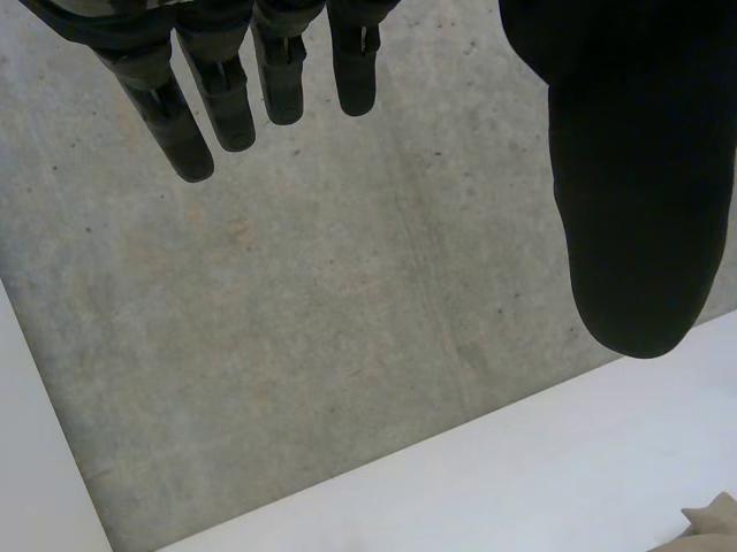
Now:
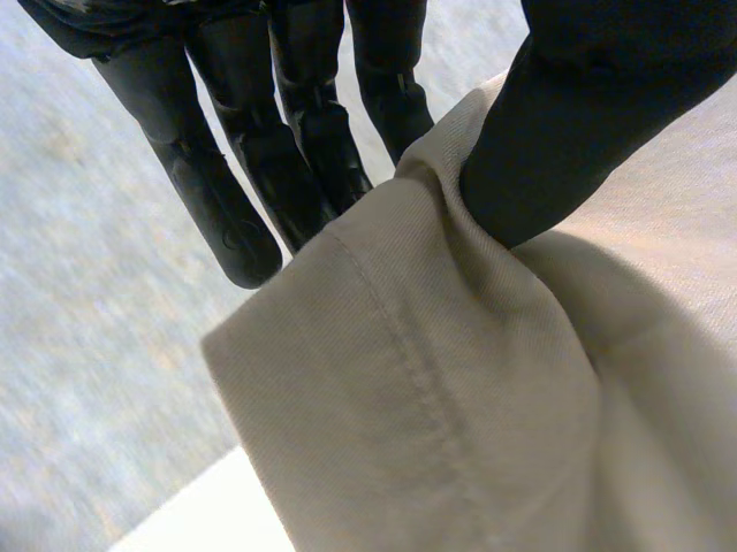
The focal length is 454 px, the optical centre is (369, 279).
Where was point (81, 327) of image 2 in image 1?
[208, 366]
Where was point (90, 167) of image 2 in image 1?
[254, 254]
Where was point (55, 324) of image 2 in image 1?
[192, 359]
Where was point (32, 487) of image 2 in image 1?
[136, 474]
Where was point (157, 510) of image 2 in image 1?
[212, 523]
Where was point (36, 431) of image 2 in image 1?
[153, 433]
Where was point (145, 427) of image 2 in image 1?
[226, 455]
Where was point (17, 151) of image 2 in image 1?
[211, 232]
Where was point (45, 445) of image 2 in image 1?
[155, 446]
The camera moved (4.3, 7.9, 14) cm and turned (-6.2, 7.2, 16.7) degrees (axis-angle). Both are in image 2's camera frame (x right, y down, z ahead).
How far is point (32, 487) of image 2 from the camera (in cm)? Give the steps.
Match in image 1: (136, 474)
Lens distortion: small
Corrected for the turn = (136, 474) rotated by (6.2, -7.2, -16.7) degrees = (135, 496)
Disparity in x = 135 − 32 = 103 px
Pixels from centre = 135 − 369 = -234 px
Depth = (focal length × move right − pixels from centre × move ahead) ÷ disparity = (454 × 4.3 − (-234) × 14) ÷ 103 = (1952.2 − (-3276)) ÷ 103 = 5228.2 ÷ 103 = 50.8 cm
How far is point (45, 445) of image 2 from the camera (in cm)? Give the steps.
Match in image 1: (155, 446)
Lens distortion: small
Corrected for the turn = (155, 446) rotated by (6.2, -7.2, -16.7) degrees = (145, 464)
Disparity in x = 145 − 45 = 100 px
Pixels from centre = 145 − 369 = -224 px
Depth = (focal length × move right − pixels from centre × move ahead) ÷ disparity = (454 × 4.3 − (-224) × 14) ÷ 100 = (1952.2 − (-3136)) ÷ 100 = 5088.2 ÷ 100 = 50.9 cm
